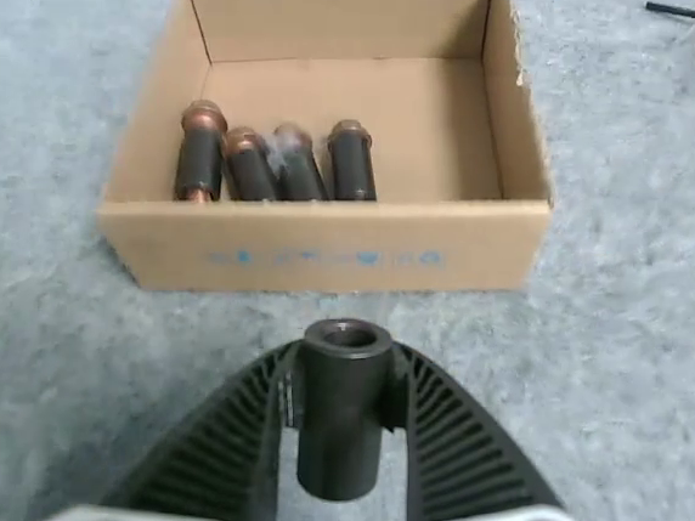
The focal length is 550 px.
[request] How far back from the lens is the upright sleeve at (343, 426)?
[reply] 0.118m
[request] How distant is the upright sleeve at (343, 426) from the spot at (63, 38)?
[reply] 0.312m
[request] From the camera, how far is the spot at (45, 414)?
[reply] 0.197m
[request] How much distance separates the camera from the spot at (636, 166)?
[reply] 0.243m
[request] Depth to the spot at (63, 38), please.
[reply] 0.326m
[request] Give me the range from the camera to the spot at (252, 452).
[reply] 0.092m
